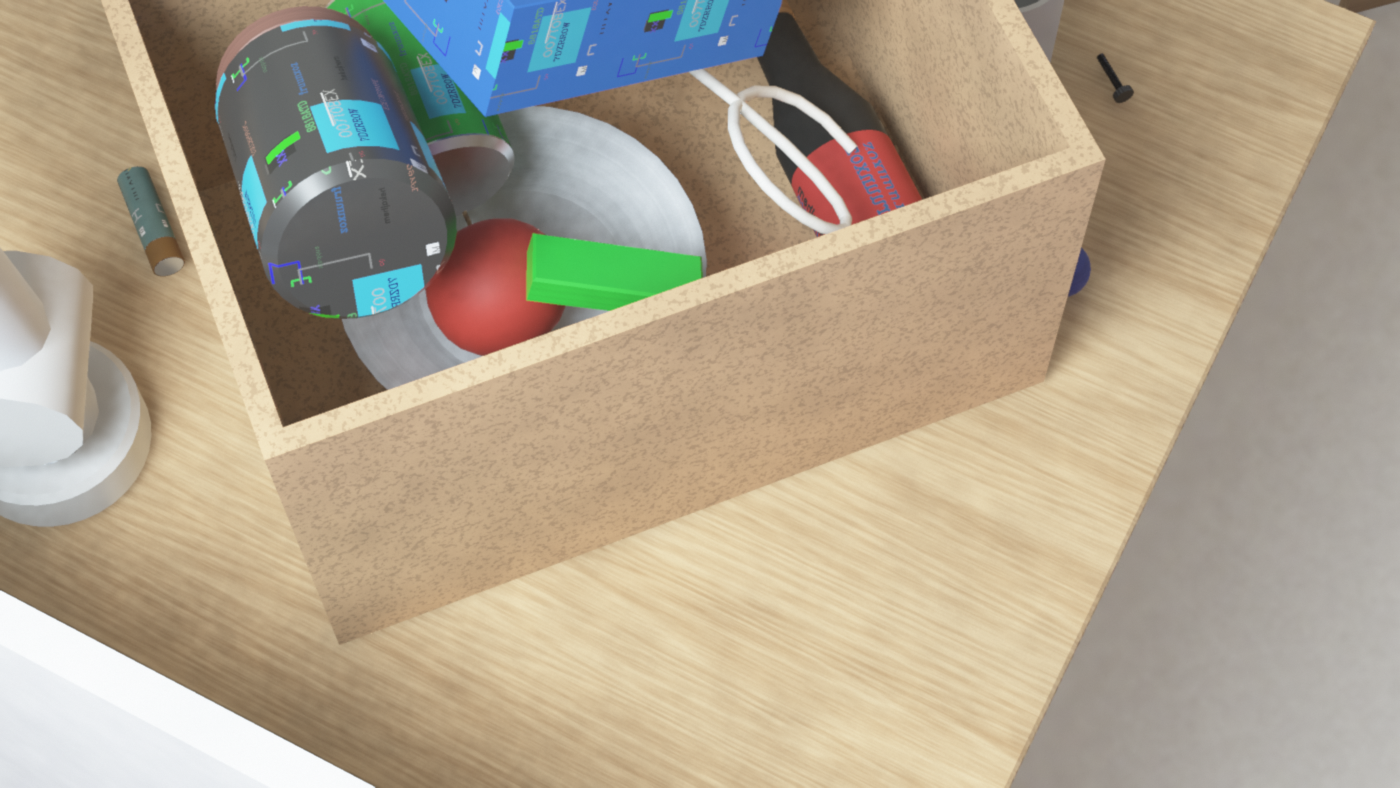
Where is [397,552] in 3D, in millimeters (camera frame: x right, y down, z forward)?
(-146, 76, 1110)

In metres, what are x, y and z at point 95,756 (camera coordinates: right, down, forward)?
(-0.290, 0.174, 1.103)

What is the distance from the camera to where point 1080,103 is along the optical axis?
1.328 meters

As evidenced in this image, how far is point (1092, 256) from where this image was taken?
4.205 ft

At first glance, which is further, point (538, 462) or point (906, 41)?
point (906, 41)

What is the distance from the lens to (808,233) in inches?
50.53

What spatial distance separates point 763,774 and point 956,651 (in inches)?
4.68

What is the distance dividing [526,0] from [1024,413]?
14.98 inches

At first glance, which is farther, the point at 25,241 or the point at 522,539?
the point at 25,241

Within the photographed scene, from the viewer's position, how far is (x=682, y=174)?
130.2 centimetres

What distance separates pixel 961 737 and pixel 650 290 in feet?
0.901

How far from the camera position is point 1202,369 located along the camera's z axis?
124.9 cm

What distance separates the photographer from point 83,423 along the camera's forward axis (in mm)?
1141

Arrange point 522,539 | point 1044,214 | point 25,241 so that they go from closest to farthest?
point 1044,214 < point 522,539 < point 25,241

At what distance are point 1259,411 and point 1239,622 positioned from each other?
0.209 m

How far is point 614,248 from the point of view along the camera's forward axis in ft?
3.676

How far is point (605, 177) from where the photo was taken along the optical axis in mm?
1213
